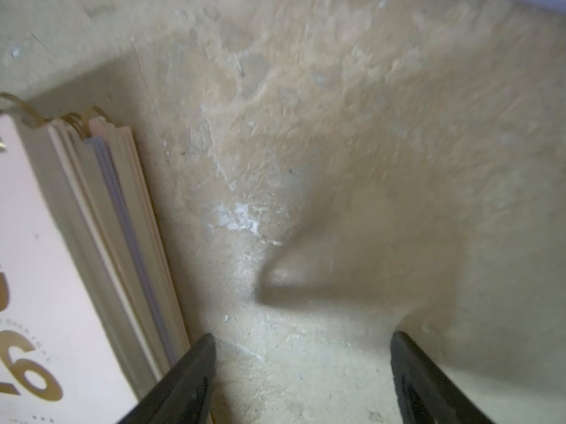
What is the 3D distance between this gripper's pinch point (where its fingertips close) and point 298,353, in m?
0.021

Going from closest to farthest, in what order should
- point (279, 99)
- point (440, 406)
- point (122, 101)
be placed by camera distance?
point (440, 406)
point (279, 99)
point (122, 101)

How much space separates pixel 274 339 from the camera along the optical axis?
0.377ft

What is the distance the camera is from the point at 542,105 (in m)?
0.061

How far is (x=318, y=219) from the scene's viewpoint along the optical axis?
3.64 inches

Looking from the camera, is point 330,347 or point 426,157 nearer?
point 426,157

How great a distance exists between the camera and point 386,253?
0.087 metres

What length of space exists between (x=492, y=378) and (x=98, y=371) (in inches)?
5.92

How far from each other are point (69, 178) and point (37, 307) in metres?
0.048

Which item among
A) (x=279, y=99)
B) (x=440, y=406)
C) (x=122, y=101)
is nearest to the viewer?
(x=440, y=406)

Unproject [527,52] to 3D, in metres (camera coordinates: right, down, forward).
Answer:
(0.068, -0.041, 0.060)

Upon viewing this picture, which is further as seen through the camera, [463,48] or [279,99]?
[279,99]

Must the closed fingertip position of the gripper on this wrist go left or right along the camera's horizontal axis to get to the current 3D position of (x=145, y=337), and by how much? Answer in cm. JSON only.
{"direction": "left", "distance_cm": 6.6}

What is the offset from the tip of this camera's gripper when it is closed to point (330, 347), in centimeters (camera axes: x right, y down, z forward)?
(1.3, 0.6, 1.0)

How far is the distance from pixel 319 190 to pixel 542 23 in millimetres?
75

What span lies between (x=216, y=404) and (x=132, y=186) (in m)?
0.121

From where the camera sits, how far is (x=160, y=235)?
0.122 metres

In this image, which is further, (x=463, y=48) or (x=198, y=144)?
(x=198, y=144)

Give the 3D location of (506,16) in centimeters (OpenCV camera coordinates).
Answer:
(6.1, -5.0, 6.0)

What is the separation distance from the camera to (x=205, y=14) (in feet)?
0.289

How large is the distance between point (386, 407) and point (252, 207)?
10.3cm

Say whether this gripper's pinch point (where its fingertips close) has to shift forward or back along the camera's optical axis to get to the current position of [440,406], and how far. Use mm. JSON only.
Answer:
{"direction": "back", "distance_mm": 36}

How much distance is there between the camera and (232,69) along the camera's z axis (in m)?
0.090

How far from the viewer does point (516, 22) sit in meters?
0.059

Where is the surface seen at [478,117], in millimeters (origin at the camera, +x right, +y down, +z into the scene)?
(59, -27, 67)

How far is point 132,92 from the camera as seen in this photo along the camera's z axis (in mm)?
107

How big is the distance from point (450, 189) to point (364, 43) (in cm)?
5.2
